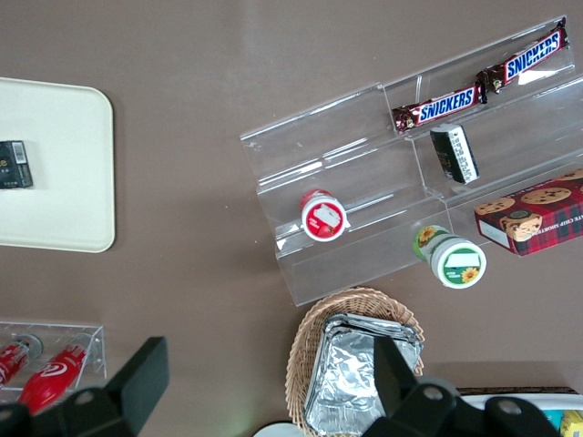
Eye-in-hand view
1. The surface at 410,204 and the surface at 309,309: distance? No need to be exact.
25 cm
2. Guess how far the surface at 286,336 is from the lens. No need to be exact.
64 cm
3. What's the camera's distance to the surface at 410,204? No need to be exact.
57 cm
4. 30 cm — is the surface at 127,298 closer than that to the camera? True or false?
False
